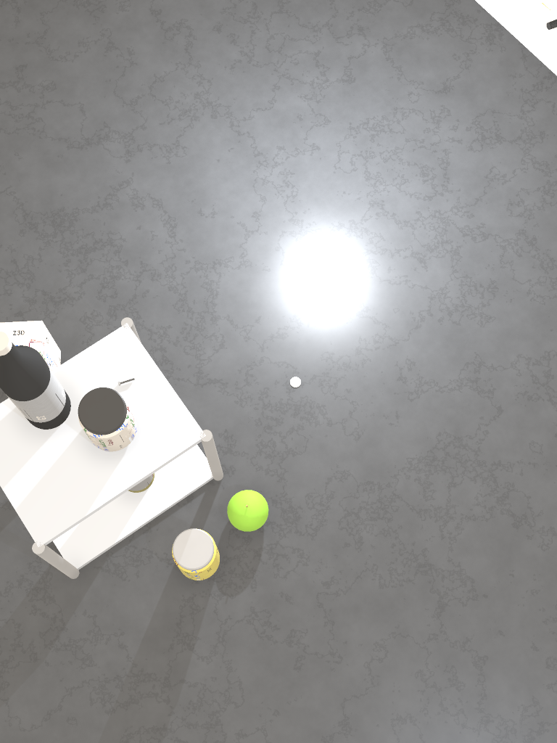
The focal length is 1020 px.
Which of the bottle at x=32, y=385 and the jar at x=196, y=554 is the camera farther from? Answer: The jar
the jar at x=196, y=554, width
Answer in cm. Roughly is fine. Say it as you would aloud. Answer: Seven centimetres
